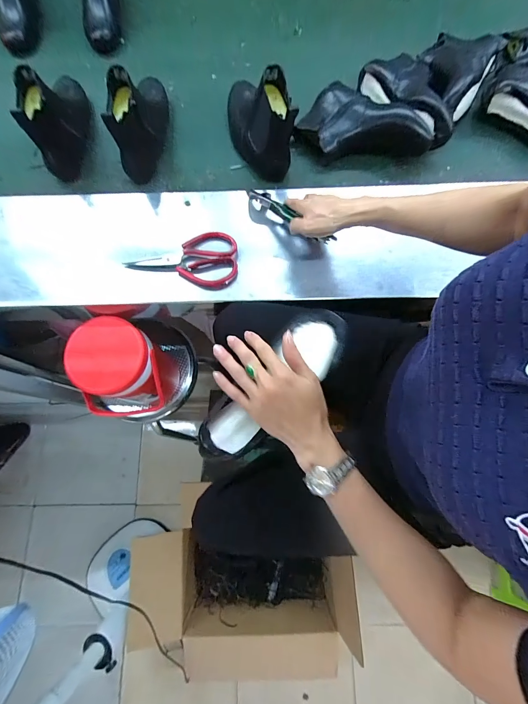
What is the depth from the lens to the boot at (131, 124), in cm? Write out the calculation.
Edges: (150, 77), (135, 184)
Real size across the view ≈ 20.8 cm
Size in pixels = √((150 - 135)² + (184 - 77)²) = 108 px
Focal length ≈ 300 px
Distance from the camera = focal length · real size / size in pixels = 300 · 20.8 / 108 = 57.8 cm
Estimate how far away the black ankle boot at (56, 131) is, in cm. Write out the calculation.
Edges: (65, 75), (65, 183)
Real size across the view ≈ 20.6 cm
Size in pixels = 183 - 75 = 108 px
Distance from the camera = focal length · real size / size in pixels = 300 · 20.6 / 108 = 57.2 cm
